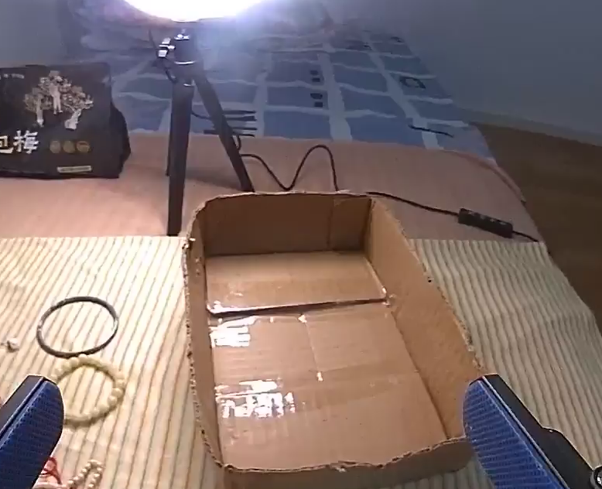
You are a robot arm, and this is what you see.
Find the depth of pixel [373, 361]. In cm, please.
35.1 cm.

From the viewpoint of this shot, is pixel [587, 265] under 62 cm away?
No.

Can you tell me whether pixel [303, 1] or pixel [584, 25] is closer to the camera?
Pixel [303, 1].

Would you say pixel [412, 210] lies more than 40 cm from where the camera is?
Yes.

